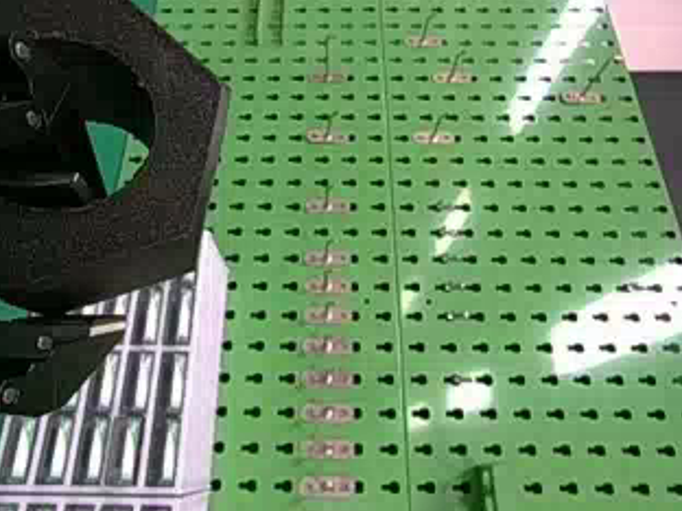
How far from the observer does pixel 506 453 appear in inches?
26.72

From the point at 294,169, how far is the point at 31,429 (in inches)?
22.28

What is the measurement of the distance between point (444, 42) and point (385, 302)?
598 millimetres

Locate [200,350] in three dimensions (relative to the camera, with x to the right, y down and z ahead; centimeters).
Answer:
(-18.4, 12.4, 60.6)

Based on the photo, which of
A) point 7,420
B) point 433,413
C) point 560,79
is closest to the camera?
point 7,420

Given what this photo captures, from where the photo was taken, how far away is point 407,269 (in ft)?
2.59

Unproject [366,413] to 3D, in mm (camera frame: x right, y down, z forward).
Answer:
(36, 233, 693)

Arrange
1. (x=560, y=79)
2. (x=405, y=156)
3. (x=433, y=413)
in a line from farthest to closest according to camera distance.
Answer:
1. (x=560, y=79)
2. (x=405, y=156)
3. (x=433, y=413)

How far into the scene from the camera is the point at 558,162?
889mm

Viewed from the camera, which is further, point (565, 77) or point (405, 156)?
point (565, 77)

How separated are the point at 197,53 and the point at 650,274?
94.7cm

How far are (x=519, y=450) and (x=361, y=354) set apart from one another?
0.866 feet

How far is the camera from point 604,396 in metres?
0.72

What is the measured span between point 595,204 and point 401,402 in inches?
19.64

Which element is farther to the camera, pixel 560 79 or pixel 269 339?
pixel 560 79

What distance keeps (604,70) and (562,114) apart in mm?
155

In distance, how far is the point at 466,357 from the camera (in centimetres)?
73.4

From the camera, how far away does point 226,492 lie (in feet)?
2.10

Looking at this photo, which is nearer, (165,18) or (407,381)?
(407,381)

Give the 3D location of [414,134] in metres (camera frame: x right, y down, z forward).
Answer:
(0.137, -0.230, 0.905)

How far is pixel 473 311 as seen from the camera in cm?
76.4

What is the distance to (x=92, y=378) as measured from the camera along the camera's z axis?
0.55 meters

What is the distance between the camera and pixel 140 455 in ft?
1.69
